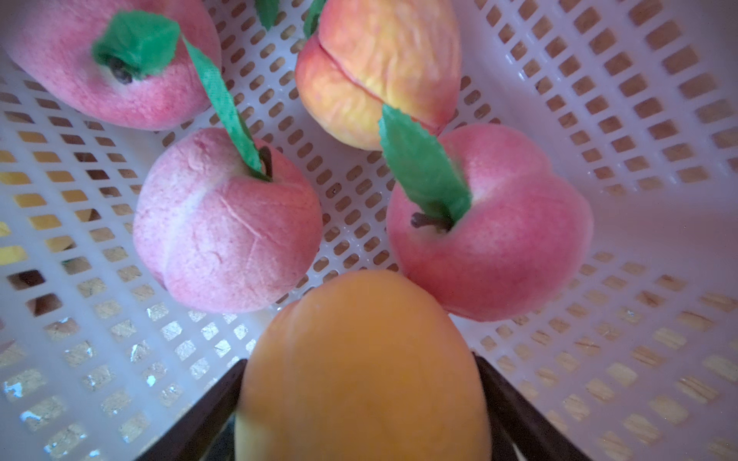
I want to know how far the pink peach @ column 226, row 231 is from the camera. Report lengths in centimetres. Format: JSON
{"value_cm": 9.0}
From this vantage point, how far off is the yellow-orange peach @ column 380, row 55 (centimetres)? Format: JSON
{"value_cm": 9.0}
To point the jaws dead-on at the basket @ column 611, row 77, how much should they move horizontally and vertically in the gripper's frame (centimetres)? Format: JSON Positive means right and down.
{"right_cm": 10.5, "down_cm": -9.1}
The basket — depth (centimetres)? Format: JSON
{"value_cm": 11.0}
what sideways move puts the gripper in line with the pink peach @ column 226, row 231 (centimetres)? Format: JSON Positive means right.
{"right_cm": -4.7}
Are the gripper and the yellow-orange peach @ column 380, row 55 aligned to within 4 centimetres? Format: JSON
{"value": false}
